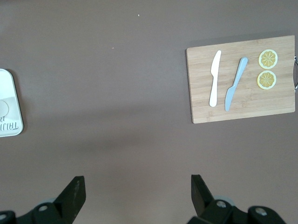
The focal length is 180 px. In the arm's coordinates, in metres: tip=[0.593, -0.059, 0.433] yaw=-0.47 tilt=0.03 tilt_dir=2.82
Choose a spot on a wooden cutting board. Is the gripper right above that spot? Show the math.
Wooden cutting board: at (199, 102)
Where the gripper would land: (149, 115)
Offset right in the image: about 0.159 m
Offset up in the image: about 0.039 m
Image right, in the arm's axes = (cos(yaw), sin(yaw)) = (cos(-0.47), sin(-0.47)) = (0.892, -0.453)
Image up, in the arm's axes = (-sin(yaw), cos(yaw)) = (0.453, 0.892)
Move = offset right * image right + offset up * image up = 0.159 * (0.892, -0.453) + 0.039 * (0.453, 0.892) = (0.159, -0.037) m
Goal = tip + move = (0.593, -0.059) + (0.159, -0.037) = (0.752, -0.096) m
Length of the move = sqrt(0.159^2 + (-0.037)^2) = 0.163 m
Lined up (within 0.02 m)? 0.163 >= 0.02, so no
